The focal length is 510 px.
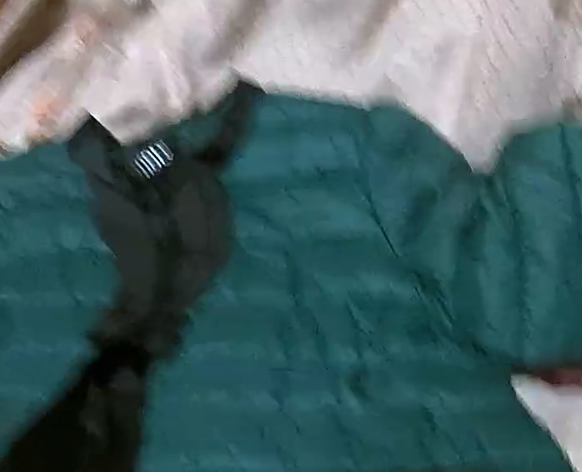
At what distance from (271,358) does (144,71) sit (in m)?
0.32

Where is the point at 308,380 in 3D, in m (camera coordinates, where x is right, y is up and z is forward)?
(0.010, -0.076, 0.264)

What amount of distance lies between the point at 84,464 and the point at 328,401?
0.403 ft

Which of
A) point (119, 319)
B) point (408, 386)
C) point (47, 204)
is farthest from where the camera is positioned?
point (47, 204)

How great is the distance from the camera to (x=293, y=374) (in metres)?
0.27

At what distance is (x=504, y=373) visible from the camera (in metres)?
0.29

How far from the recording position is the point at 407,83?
1.432 ft

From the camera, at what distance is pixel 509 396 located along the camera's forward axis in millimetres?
258

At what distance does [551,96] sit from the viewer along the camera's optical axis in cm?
39.5

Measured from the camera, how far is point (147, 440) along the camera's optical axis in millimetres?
217

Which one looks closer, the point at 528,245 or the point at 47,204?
the point at 528,245

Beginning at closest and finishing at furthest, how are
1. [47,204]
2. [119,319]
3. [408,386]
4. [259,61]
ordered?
[408,386], [119,319], [47,204], [259,61]

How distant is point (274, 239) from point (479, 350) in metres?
0.16

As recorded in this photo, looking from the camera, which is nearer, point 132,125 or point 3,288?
point 3,288

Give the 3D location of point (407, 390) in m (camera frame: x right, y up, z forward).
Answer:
(0.062, -0.080, 0.260)

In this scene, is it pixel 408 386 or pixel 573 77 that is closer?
pixel 408 386

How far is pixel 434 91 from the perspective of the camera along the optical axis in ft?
1.42

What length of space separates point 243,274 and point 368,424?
0.15 meters

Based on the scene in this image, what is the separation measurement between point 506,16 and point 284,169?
0.818 ft

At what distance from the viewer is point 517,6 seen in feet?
1.30

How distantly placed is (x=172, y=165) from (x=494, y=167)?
0.803ft

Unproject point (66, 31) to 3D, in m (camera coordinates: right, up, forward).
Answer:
(-0.222, 0.227, 0.473)

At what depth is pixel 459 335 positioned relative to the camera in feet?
1.02
